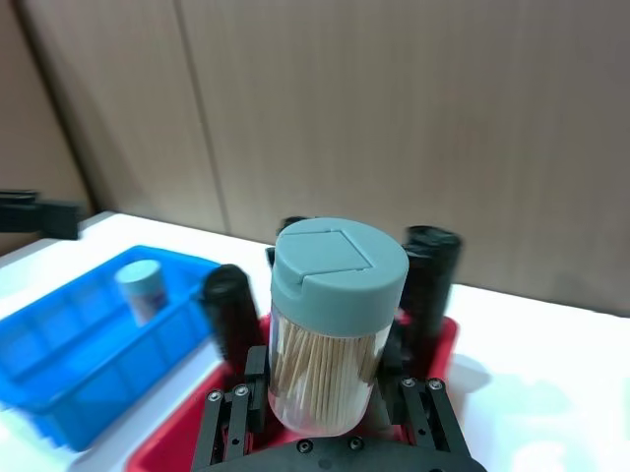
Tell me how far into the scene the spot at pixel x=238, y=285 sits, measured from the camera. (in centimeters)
27.4
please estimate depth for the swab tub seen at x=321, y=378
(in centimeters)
13.2
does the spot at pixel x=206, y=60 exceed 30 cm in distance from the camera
Yes
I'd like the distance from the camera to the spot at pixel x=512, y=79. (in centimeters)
38.7
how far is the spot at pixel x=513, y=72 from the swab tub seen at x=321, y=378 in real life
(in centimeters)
38.4
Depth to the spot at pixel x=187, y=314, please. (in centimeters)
43.9
